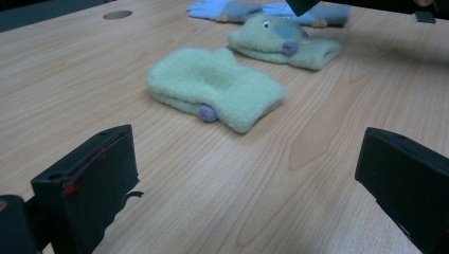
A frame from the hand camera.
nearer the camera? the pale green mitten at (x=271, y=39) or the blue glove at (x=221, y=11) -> the pale green mitten
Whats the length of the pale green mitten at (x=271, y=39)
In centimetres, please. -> 12.0 centimetres
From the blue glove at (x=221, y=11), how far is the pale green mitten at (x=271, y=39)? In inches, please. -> 5.8 inches
